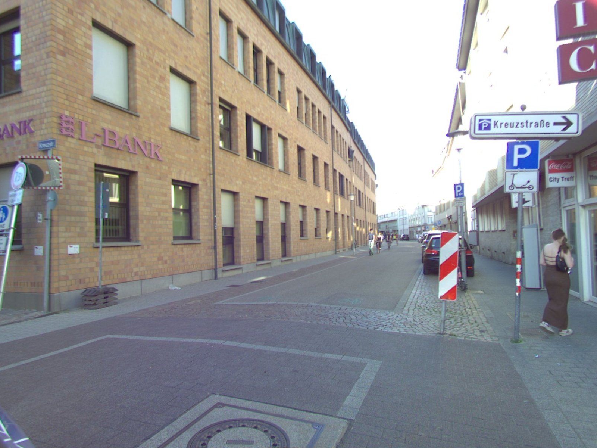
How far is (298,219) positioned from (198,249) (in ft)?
34.4

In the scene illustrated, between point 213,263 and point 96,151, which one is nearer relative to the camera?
point 96,151

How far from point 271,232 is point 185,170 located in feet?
24.1

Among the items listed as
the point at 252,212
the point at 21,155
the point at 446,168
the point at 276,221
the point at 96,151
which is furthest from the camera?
the point at 446,168

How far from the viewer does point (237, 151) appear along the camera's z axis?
1655cm

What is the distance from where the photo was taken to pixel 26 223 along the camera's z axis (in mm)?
8629

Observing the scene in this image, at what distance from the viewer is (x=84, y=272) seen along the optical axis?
906cm

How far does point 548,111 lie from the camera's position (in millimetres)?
5348

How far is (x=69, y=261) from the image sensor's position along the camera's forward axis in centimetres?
871

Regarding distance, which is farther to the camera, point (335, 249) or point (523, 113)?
point (335, 249)

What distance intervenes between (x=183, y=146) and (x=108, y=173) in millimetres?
3113

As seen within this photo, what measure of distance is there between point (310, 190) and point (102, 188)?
58.3ft

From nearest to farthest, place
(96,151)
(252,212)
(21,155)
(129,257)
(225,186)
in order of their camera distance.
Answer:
(21,155)
(96,151)
(129,257)
(225,186)
(252,212)

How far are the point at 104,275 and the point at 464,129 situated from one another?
10.6m

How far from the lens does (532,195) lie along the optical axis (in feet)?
33.0

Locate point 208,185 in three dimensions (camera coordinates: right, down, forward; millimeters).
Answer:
(-3492, -1438, 14227)

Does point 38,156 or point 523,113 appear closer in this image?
point 523,113

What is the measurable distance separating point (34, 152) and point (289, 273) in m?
10.4

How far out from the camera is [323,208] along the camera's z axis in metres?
28.5

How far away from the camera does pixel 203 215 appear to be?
13.9 metres

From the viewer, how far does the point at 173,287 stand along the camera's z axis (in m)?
11.9

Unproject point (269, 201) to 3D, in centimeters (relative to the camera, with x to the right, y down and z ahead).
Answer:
(-155, -116, 1937)

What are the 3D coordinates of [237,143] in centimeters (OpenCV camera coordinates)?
(-277, -352, 1662)
